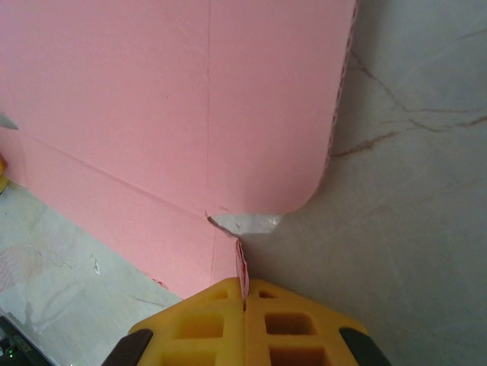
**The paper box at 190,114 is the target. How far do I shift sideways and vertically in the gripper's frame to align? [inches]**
left by 0.6 inches, then up by 2.0 inches

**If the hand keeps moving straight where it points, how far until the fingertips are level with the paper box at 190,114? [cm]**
roughly 2.0 centimetres

